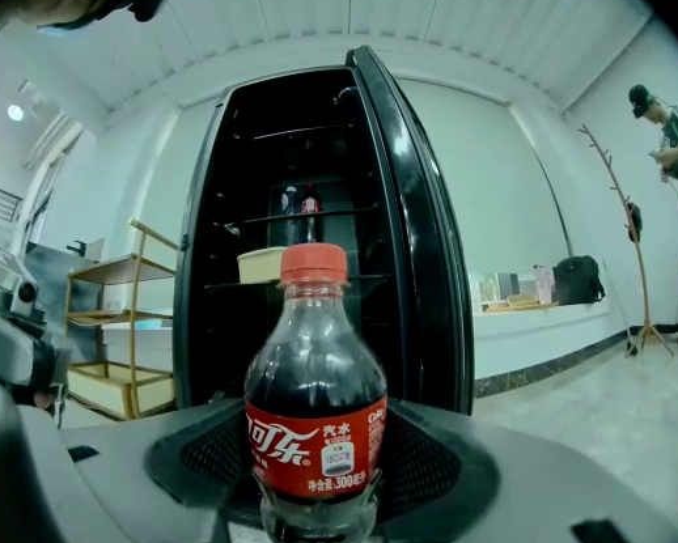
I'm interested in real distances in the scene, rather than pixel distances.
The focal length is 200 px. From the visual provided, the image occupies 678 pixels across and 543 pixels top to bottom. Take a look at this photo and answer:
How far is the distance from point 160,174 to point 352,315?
1854mm

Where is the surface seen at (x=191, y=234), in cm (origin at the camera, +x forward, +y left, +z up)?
(28.8, 25.0, 7.0)

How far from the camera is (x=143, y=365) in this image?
2.133 feet

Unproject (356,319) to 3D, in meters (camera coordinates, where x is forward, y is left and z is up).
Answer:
(0.547, -0.051, -0.137)

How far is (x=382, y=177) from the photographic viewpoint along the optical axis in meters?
0.297

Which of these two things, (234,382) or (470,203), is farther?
(470,203)

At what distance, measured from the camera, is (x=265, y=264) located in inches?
11.31

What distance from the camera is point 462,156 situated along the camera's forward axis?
126.9 cm

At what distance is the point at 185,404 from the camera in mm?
213

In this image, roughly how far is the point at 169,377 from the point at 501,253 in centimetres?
197.1

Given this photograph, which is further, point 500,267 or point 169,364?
point 500,267

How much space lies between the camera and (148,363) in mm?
659

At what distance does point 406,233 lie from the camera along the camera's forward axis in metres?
0.264

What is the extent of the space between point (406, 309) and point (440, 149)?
1.521 m

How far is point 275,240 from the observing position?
0.609 meters

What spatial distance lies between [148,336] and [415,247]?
1.183 m

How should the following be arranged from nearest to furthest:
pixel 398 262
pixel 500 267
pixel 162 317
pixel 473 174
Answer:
pixel 398 262, pixel 162 317, pixel 500 267, pixel 473 174
